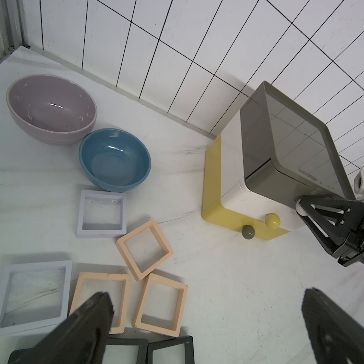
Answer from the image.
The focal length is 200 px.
(1) Does the lilac bowl @ (48, 134) lie closer than 5 inches to the tips of the claw?
Solution: no
(2) Is 20 inches more than the distance from the fingertips to the yellow knob @ (273, 220)?
Solution: yes
(3) How far is the yellow tier @ (212, 189) from me, looking through this camera? No need to be exact. Use a full sentence.
Solution: The range from the camera to the yellow tier @ (212, 189) is 17 inches.
(4) Measure the gap from the fingertips to the white tier @ (231, 164). No need to be exact. Use a full sentence.
Solution: Distance from the claw tips to the white tier @ (231, 164) is estimated at 13 inches.
(5) what's the side-to-side gap from the fingers to the grey knob @ (248, 232)
No need to be exact. Use a full sentence.
Solution: Relative to the jaws, the side-to-side position of the grey knob @ (248, 232) is 4 inches right.
(6) How deep is the white knob @ (302, 213) relative to the fingertips, in the gripper's pointing direction? No need to be exact. Use a full sentence.
Solution: Along where the gripper points, the separation between its tips and the white knob @ (302, 213) is 8 inches.
(7) Distance from the jaw tips to the grey knob @ (248, 232) along the approach axis? No need to be exact. Use a full sentence.
Solution: The forward offset of the grey knob @ (248, 232) from the gripper's fingertips along the approach axis is 11 inches.
